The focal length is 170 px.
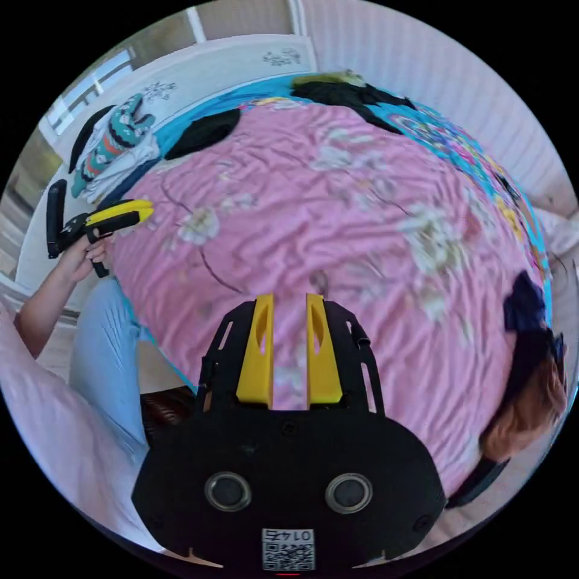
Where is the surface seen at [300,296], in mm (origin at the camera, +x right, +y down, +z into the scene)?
(14, 1, 225)

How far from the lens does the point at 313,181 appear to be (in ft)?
0.905

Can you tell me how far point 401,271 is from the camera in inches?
8.90

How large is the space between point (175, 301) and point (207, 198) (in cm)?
20.7

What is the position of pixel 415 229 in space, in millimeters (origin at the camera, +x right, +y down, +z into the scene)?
(227, -120, 243)

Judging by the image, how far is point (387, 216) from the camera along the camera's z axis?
25.7 centimetres

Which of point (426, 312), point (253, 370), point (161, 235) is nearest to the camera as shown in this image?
point (253, 370)

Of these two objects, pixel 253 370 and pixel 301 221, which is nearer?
pixel 253 370

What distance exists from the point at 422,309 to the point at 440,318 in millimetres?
40

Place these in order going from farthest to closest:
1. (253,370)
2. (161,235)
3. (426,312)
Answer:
(161,235) → (426,312) → (253,370)

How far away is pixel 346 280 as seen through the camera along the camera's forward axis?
22.7cm

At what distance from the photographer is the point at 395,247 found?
0.237 meters

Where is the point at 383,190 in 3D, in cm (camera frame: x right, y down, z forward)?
(18.5, -20.9, 26.8)

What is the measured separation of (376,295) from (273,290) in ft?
0.472

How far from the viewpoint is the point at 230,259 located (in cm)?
24.3

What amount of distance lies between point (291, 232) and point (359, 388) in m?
0.234

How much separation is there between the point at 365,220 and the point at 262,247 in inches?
7.05

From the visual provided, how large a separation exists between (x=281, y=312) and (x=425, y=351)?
217 millimetres

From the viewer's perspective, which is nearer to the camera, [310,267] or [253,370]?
[253,370]

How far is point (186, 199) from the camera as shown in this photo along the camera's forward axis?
0.936 feet

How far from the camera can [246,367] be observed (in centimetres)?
6.8

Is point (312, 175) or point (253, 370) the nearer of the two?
point (253, 370)

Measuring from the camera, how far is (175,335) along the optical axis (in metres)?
0.224
